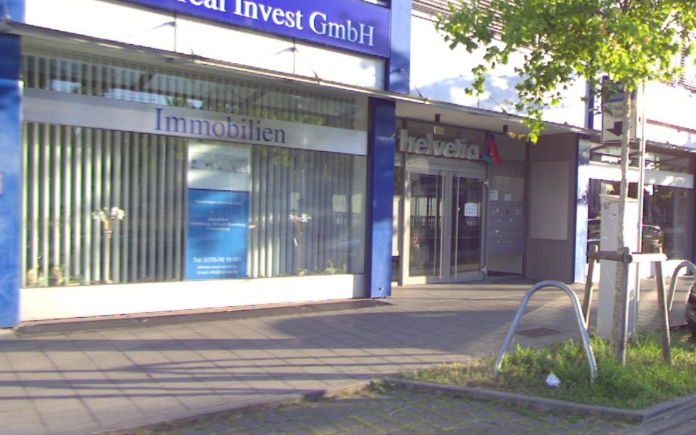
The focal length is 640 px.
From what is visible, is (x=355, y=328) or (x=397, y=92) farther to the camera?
(x=397, y=92)

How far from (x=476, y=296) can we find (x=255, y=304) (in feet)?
11.8

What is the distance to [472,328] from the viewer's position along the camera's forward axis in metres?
7.65

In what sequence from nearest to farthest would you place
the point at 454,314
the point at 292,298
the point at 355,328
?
the point at 355,328 < the point at 454,314 < the point at 292,298

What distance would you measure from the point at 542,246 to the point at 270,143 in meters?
6.93

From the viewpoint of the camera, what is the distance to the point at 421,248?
1734 cm

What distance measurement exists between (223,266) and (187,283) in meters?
0.56

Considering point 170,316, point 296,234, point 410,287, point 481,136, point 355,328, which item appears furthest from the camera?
point 481,136

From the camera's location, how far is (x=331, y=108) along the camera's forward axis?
1028cm

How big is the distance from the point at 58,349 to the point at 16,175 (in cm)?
203

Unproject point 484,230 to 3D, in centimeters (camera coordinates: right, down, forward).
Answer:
(286, 27, 1308)

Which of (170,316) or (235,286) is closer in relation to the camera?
(170,316)

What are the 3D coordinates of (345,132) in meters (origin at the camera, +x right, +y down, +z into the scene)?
(-0.02, -1.24, 9.75)

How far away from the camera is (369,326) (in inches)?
299

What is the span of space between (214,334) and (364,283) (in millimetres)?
3398

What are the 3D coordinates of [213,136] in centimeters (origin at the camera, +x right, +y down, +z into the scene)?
(-174, -102, 870)

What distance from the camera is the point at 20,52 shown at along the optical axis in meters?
8.20

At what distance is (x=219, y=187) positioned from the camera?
888 cm

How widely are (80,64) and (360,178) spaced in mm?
4127

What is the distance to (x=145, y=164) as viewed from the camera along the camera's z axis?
28.6ft

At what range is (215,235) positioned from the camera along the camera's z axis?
8879mm

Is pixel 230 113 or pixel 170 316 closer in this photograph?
pixel 170 316

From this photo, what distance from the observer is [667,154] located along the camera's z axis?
16345 mm
